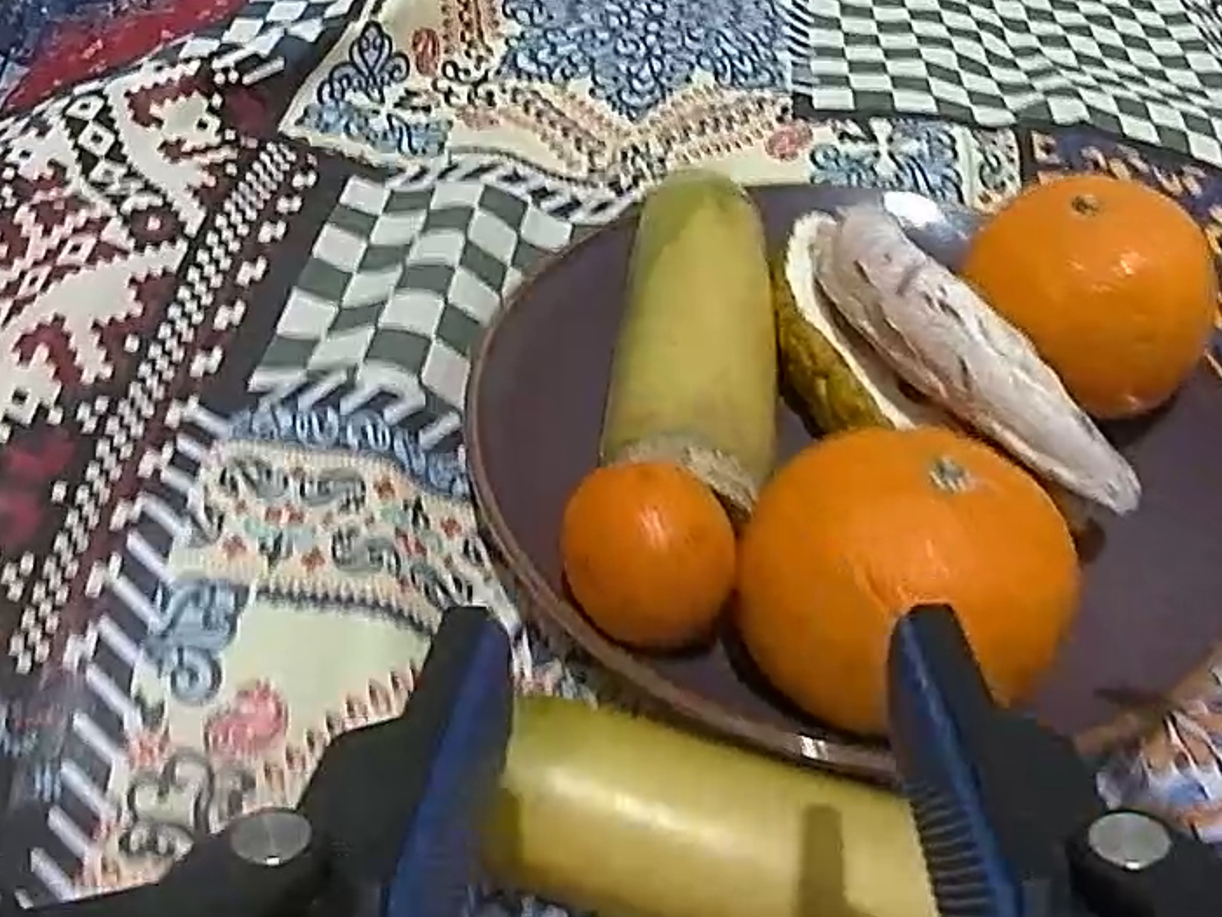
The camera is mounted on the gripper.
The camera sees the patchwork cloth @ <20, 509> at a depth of twenty centimetres.
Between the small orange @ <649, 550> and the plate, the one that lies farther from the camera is the plate.
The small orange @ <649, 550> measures three centimetres across.
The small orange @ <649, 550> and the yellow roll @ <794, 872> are six centimetres apart.
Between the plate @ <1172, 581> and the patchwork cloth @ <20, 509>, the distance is twenty-six centimetres.
